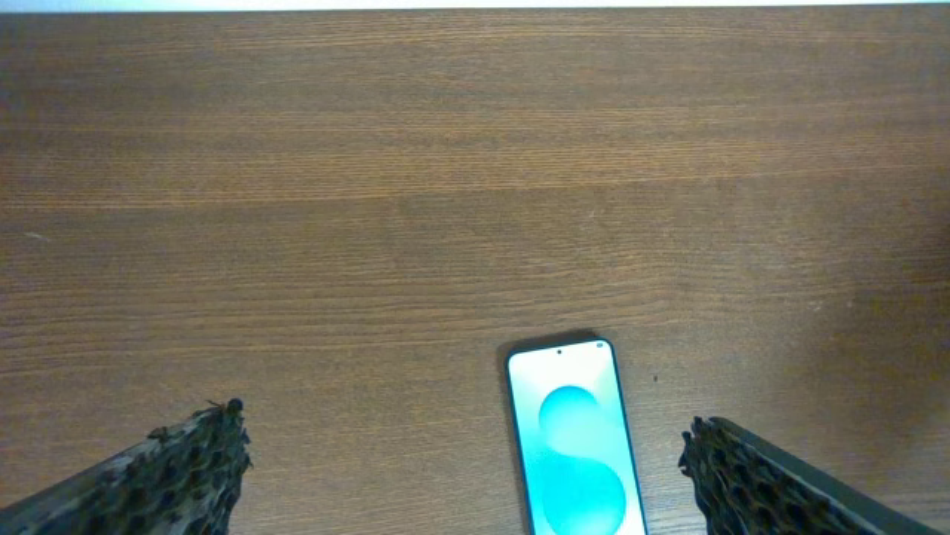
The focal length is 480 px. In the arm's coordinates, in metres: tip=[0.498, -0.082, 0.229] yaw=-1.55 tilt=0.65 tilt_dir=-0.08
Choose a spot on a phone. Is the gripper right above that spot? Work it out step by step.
Phone: at (579, 467)
Where the gripper would land: (446, 384)
Gap right in the picture ≈ 0.089 m
Gap up in the picture ≈ -0.053 m
Picture right, in the arm's axes = (cos(yaw), sin(yaw)) = (cos(-1.55), sin(-1.55)) = (0.021, -1.000)
Picture up, in the arm's axes = (-sin(yaw), cos(yaw)) = (1.000, 0.021)
Move = gap right × picture right + gap up × picture up = 0.089 × (0.021, -1.000) + (-0.053) × (1.000, 0.021) = (-0.051, -0.090) m
New position = tip + move = (0.498, -0.082) + (-0.051, -0.090) = (0.447, -0.172) m
Length of the move = √((-0.051)² + (-0.090)²) = 0.103 m
Lined up (within 0.02 m)? 0.103 ≥ 0.02, so no
